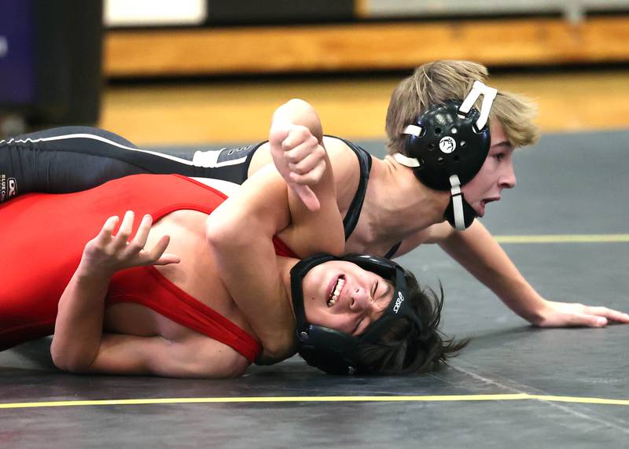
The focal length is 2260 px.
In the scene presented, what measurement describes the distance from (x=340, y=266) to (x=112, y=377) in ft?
2.12

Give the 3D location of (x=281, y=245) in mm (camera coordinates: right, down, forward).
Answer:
(-79, 50, 5365)

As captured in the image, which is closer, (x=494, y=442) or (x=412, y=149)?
(x=494, y=442)

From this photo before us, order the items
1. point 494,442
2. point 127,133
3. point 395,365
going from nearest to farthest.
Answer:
1. point 494,442
2. point 395,365
3. point 127,133

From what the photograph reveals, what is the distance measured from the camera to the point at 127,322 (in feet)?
17.7

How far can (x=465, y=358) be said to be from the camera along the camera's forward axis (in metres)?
5.72

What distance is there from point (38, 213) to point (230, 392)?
36.7 inches

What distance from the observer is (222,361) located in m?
5.28

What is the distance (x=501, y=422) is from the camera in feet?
14.9

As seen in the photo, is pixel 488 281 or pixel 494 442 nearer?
pixel 494 442

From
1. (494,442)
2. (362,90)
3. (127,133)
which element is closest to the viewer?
(494,442)

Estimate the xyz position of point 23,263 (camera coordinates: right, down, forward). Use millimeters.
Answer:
(-706, 95, 5479)

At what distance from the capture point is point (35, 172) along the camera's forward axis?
6.10m

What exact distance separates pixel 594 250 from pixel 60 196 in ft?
9.15

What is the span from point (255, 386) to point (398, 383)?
0.33m

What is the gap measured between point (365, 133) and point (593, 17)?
605cm

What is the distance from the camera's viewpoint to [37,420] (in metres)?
4.64

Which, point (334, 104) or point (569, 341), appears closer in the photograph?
point (569, 341)

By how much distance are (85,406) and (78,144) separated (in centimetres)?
158

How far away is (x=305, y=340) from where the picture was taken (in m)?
5.10

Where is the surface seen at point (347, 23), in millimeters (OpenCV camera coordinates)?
(302, -1821, 20472)

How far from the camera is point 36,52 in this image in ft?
46.4

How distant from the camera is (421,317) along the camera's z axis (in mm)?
5317
